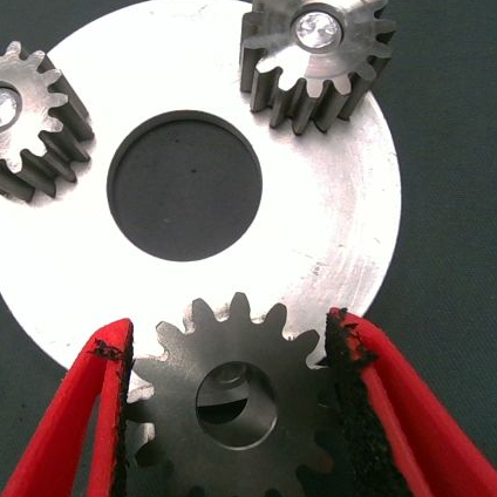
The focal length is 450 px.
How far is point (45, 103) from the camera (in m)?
0.125
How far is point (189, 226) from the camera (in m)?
0.148
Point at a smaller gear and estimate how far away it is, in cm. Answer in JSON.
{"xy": [12, 126], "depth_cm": 12.5}
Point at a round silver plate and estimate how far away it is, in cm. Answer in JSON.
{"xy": [314, 251], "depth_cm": 14.0}
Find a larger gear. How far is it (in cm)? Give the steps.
Location: (246, 456)
Edge pixels: (150, 396), (318, 396)
Span in pixels = 318 - 150 = 168 px
Actual span ≈ 3.4 cm
Distance = focal length * actual span / span in pixels = 450 * 3.4 / 168 = 9.1 cm
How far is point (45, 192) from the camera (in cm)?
14.1
